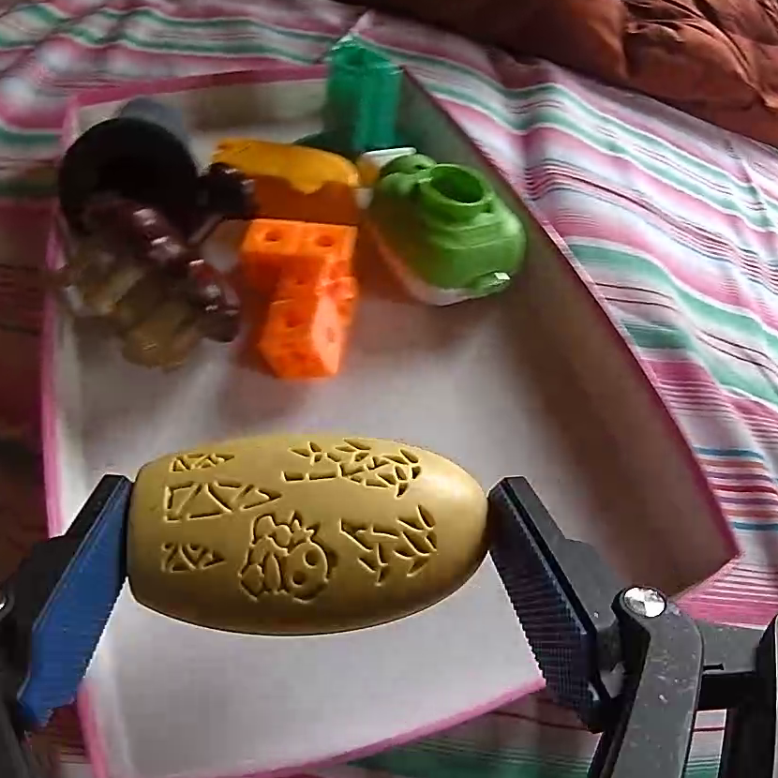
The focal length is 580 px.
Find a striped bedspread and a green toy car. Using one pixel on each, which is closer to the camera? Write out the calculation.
Striped bedspread: pixel (740, 254), depth ≈ 29.0 cm
Green toy car: pixel (449, 226), depth ≈ 19.9 cm
Comparison: 19.9 < 29.0
Answer: green toy car
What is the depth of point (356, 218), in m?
0.232
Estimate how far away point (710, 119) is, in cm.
41.1
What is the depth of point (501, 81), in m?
0.393
